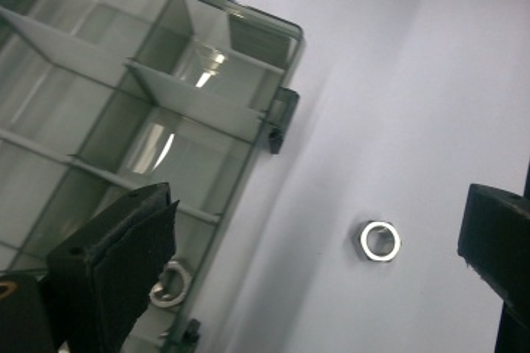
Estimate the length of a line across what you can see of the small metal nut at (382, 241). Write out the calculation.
Real size ~ 2.0 cm
Endpoints: (359, 241), (399, 241)
Size in pixels = 399 - 359 = 40 px
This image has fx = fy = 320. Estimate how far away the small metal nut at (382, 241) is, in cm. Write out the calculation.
Depth = focal length * real size / size in pixels = 320 * 2.0 / 40 = 16.0 cm
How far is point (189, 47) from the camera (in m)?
0.18
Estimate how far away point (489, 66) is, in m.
0.20
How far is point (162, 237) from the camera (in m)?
0.08
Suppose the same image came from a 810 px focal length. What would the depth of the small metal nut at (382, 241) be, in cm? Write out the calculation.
Depth = focal length * real size / size in pixels = 810 * 2.0 / 40 = 40.5 cm
